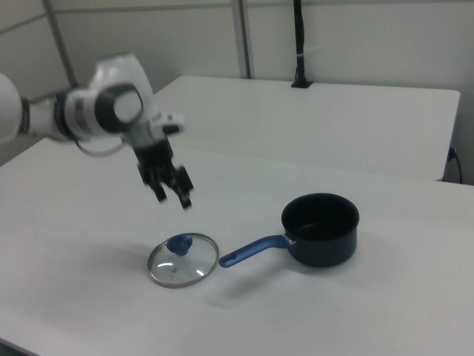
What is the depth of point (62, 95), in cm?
81.6
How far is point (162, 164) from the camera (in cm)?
92.4
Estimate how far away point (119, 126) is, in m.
0.792
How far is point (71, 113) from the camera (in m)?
0.788
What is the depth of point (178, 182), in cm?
91.9
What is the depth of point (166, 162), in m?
0.928
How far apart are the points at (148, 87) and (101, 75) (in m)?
0.099
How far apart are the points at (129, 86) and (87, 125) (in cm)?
10.5
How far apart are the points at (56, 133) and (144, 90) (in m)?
0.180
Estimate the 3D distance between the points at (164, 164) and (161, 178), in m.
0.036
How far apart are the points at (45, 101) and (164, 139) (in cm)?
23.5
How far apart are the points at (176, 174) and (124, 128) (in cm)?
15.5
